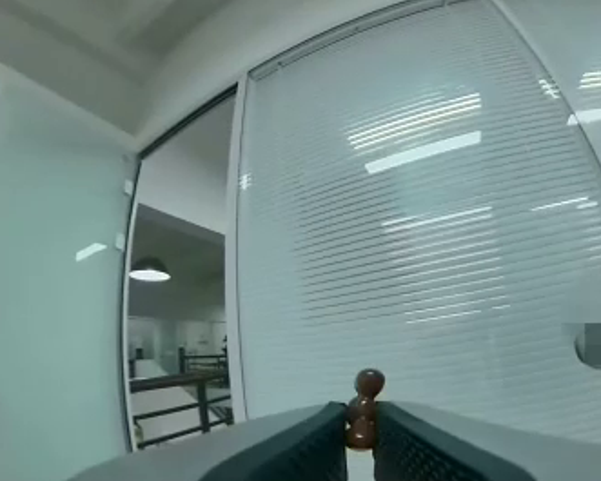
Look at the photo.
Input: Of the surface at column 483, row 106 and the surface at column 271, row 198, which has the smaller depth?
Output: the surface at column 483, row 106
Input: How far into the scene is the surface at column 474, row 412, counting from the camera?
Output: approx. 45.2 cm
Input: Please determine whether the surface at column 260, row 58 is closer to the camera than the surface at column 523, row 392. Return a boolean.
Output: false
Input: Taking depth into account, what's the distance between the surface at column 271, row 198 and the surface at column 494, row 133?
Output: approx. 71.7 cm
